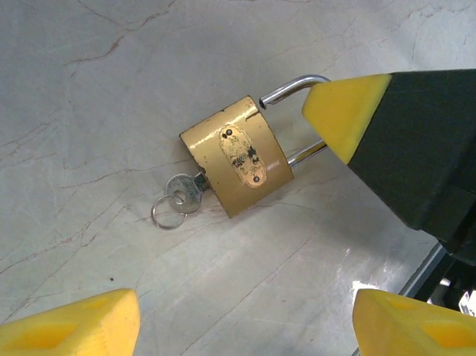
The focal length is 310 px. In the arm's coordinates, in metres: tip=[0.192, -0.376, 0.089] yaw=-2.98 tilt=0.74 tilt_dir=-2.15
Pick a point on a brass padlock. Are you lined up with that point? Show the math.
Brass padlock: pixel (237, 157)
Going straight down, the gripper lands at: (172, 269)
Gap right in the image ≈ 0.022 m
Gap up in the image ≈ 0.053 m
Image right, in the arm's axes = (cos(yaw), sin(yaw)) = (cos(-2.98), sin(-2.98)) = (-0.987, -0.161)
Image up, in the arm's axes = (-sin(yaw), cos(yaw)) = (0.161, -0.987)
Move = gap right · image right + gap up · image up = 0.022 · (-0.987, -0.161) + 0.053 · (0.161, -0.987) = (-0.013, -0.056) m
Goal = tip + move = (0.192, -0.376) + (-0.013, -0.056) = (0.179, -0.432) m
Length of the move = √((-0.013)² + (-0.056)²) = 0.057 m
Lined up (within 0.02 m)? 0.057 ≥ 0.02, so no
